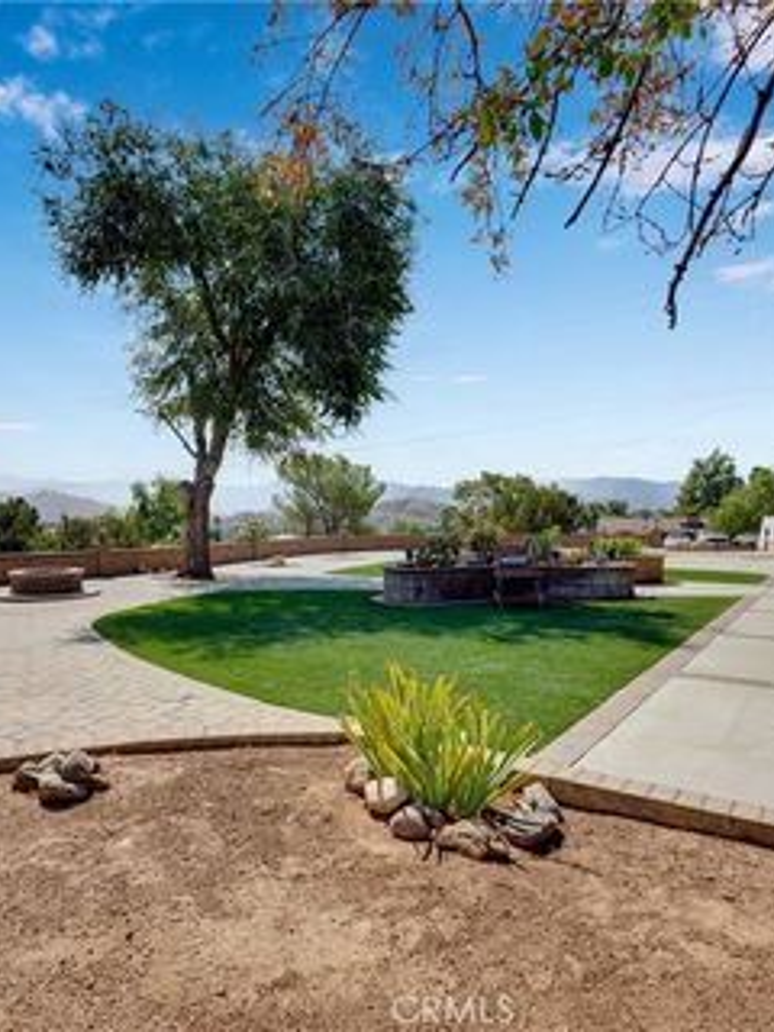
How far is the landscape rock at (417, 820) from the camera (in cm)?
362.9
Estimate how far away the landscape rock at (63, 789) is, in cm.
418.0
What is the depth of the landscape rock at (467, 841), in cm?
347.7
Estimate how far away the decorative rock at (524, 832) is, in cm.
359.6
